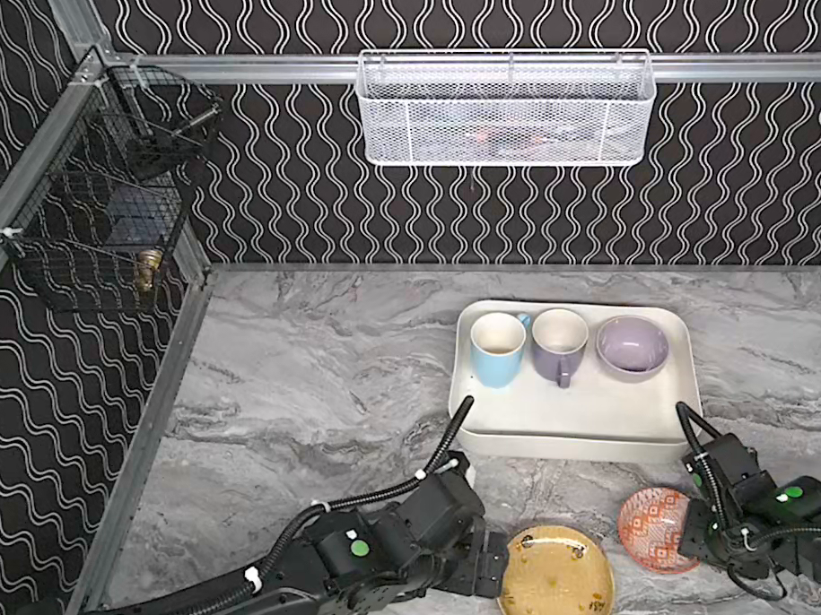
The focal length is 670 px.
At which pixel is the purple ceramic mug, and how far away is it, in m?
(560, 333), 1.084 m
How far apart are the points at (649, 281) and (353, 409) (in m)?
0.569
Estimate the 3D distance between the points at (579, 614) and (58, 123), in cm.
89.3
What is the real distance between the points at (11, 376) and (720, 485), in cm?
81.5
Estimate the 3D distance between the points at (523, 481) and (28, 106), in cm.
79.7
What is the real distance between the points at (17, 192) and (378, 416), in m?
0.539
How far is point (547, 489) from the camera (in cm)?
95.9
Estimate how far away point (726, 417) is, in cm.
102.9
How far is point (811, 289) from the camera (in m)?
1.202
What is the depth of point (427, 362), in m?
1.098
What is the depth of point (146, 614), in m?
0.465
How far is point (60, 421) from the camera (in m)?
0.871
